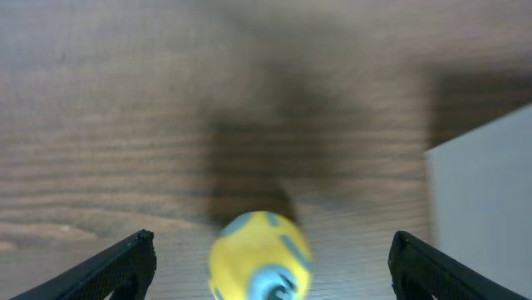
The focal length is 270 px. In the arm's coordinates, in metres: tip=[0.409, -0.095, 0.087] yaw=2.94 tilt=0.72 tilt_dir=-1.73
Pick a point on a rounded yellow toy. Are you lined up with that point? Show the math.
Rounded yellow toy: pixel (261, 255)
Where the gripper would land if lowered vertically: (268, 240)
Gap right in the image ≈ -0.003 m
Gap up in the image ≈ -0.007 m
Image right, in the arm's axes = (cos(yaw), sin(yaw)) = (cos(2.94), sin(2.94)) = (-0.980, 0.200)
Image up, in the arm's axes = (-sin(yaw), cos(yaw)) = (-0.200, -0.980)
Move = gap right * image right + gap up * image up = -0.003 * (-0.980, 0.200) + (-0.007) * (-0.200, -0.980) = (0.004, 0.006) m
Goal = tip + move = (0.409, -0.095) + (0.004, 0.006) = (0.413, -0.089) m
Distance to move = sqrt(0.004^2 + 0.006^2) = 0.007 m
Lined up (within 0.02 m)? 0.007 < 0.02, so yes
